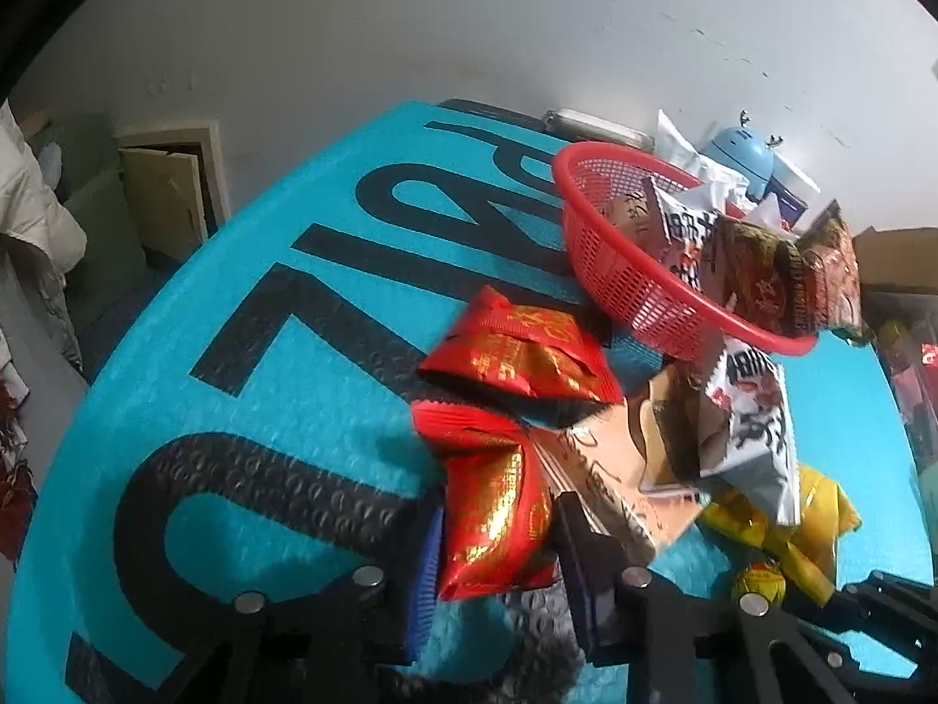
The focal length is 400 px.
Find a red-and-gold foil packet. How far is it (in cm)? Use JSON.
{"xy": [498, 500], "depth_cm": 10.5}
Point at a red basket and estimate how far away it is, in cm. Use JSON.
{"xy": [667, 315], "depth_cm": 15.7}
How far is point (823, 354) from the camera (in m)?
0.264
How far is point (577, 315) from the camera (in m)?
0.199
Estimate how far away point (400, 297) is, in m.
0.176
